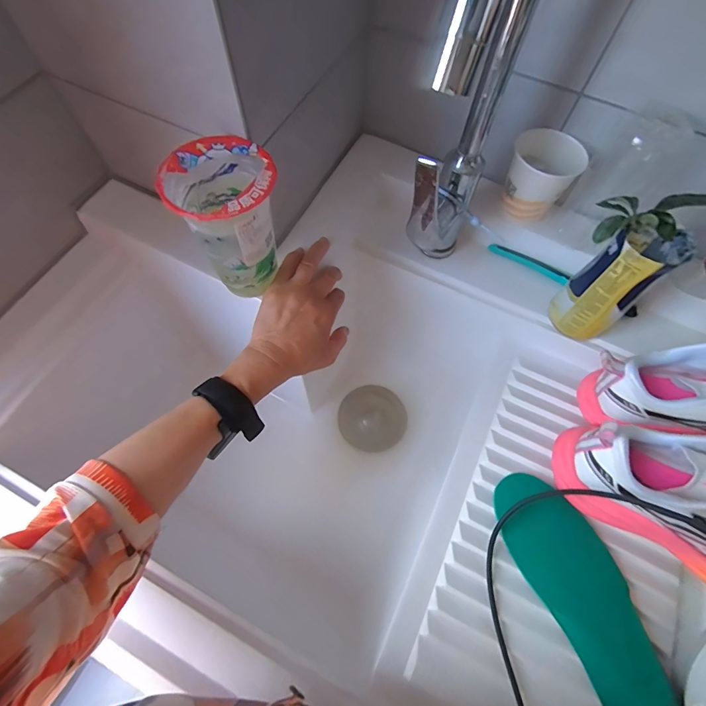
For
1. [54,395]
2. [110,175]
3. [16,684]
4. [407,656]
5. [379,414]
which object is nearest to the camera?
[16,684]

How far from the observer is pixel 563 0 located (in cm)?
35.1

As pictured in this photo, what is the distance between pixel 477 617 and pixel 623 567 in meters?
0.156

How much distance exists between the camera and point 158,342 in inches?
20.07

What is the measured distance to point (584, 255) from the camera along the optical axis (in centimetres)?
45.6

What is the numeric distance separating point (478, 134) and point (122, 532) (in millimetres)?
452

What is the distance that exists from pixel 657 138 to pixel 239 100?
383 millimetres

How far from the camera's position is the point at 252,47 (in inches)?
11.55

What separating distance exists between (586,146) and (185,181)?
410 mm

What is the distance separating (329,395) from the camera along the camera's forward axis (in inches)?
25.99

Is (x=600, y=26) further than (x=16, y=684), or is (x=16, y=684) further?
(x=600, y=26)

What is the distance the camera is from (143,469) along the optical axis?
0.307 meters

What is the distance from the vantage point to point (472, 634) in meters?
0.359

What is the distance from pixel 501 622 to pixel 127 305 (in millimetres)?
525

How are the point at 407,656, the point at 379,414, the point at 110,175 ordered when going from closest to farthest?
the point at 407,656
the point at 110,175
the point at 379,414

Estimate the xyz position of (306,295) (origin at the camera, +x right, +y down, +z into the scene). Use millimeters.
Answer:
(-48, -60, 408)

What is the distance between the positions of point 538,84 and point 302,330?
353mm

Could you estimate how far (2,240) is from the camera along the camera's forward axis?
1.272 feet

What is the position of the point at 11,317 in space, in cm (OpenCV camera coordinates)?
(-38.2, -4.0, 44.2)

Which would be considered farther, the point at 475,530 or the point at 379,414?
the point at 379,414

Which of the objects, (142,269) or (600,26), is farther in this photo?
(142,269)

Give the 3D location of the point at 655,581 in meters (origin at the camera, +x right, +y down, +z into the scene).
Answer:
(0.295, 0.223, 0.386)

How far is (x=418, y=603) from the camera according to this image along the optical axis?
374 mm
